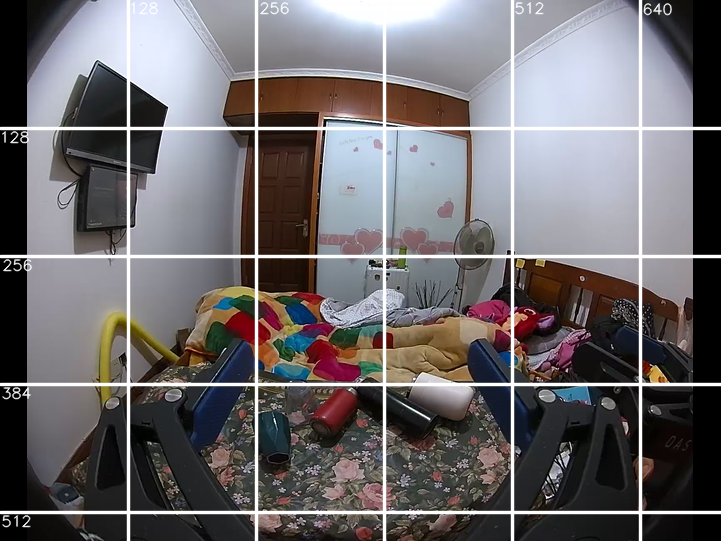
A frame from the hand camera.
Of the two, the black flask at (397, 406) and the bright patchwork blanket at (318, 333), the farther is the bright patchwork blanket.
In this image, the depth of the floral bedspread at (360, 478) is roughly 13 inches.
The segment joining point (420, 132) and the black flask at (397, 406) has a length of 99 inches.
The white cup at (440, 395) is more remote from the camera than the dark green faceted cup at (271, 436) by 5 inches.
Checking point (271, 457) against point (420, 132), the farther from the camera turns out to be point (420, 132).
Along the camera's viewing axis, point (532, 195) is 59 inches out.
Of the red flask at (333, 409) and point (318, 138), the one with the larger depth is point (318, 138).
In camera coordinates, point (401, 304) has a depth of 54 inches.
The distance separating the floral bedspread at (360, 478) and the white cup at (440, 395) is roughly 10 inches.
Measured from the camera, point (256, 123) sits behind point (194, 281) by 15 inches.
